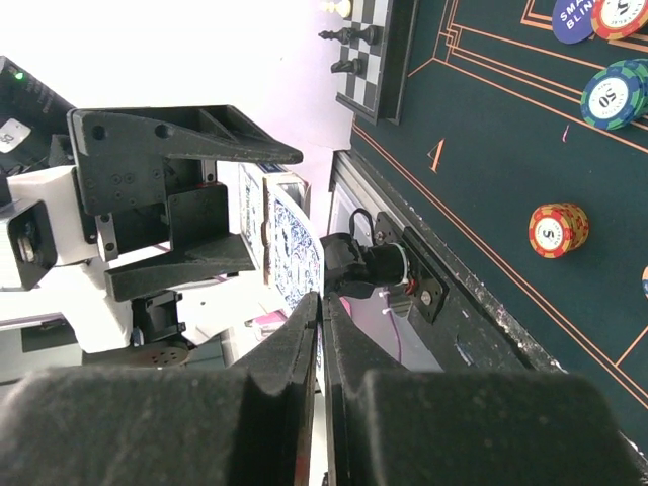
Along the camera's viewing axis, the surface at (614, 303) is 30.4 centimeters out.
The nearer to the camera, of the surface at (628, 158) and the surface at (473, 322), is the surface at (628, 158).
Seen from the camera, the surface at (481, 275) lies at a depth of 44.5 centimeters.
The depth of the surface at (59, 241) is 23.8 centimeters.
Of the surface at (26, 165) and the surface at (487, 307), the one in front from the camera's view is the surface at (26, 165).
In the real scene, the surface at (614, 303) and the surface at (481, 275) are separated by 14.9 centimeters, point to point.
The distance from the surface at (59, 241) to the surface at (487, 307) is 41.0 centimeters.
